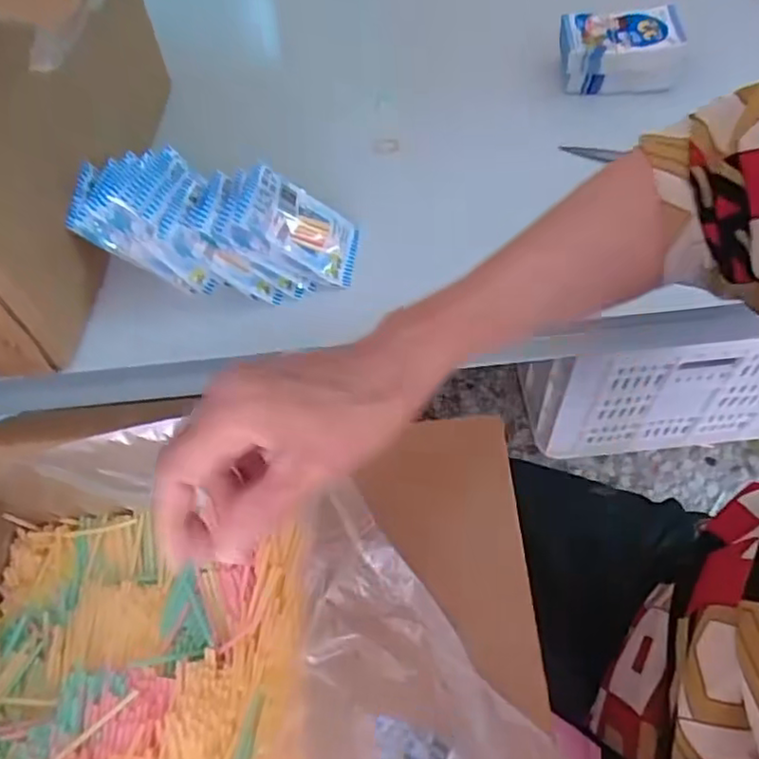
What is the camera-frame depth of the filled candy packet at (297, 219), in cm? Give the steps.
Opposite edges: (237, 196), (354, 269)
Physical size across the view ≈ 11.0 cm
Size in pixels = √((354 - 237)² + (269 - 196)²) = 138 px
Focal length ≈ 650 px
Depth = focal length × physical size / size in pixels = 650 × 11.0 / 138 = 51.8 cm
